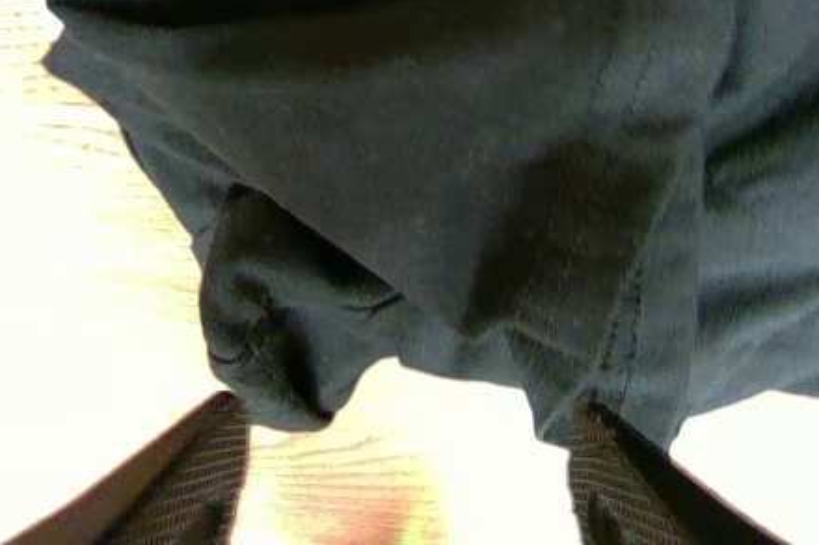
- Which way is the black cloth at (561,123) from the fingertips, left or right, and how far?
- right: 0.034 m
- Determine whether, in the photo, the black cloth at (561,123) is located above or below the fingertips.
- above
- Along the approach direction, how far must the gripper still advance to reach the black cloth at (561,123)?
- 0.059 m
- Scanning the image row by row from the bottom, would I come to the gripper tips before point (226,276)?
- yes
